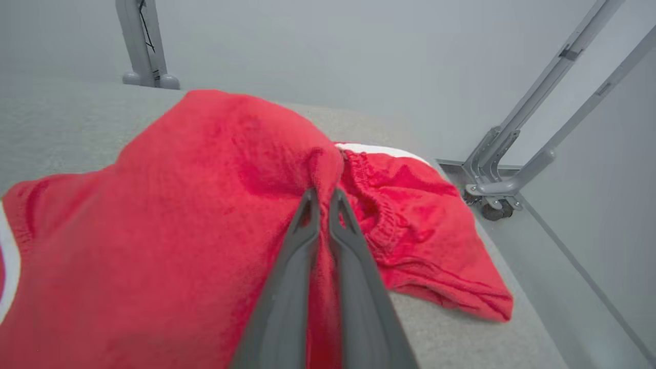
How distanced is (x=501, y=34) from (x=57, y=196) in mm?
885

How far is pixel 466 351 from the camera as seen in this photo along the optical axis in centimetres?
17.5

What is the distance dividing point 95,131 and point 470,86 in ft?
2.79

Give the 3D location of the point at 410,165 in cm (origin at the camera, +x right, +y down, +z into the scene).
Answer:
(8.1, -1.6, 24.3)

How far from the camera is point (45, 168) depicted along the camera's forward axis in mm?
183

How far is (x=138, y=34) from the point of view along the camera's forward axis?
1.679ft

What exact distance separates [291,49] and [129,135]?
45.6 centimetres

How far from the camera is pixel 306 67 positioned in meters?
0.62

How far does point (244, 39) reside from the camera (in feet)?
1.82

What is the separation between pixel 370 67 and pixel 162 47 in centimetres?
48.4

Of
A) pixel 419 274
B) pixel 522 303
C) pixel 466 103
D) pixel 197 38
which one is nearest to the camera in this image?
pixel 419 274

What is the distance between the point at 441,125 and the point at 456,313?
2.424 ft

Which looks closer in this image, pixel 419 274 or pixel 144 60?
pixel 419 274

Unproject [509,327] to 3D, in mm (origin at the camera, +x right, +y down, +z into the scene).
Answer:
(147, 117, 196)

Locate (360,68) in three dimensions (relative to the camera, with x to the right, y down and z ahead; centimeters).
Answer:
(8.7, -29.0, 64.5)

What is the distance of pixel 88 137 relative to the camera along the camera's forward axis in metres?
0.22

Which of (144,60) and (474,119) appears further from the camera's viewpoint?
(474,119)

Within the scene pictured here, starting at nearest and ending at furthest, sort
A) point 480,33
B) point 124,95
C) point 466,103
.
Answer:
point 124,95
point 480,33
point 466,103

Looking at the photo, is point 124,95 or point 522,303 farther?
point 124,95

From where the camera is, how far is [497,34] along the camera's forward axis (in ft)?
2.10

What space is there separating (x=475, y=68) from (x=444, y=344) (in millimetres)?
760

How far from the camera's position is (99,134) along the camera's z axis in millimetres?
223

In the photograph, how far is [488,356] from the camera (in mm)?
176
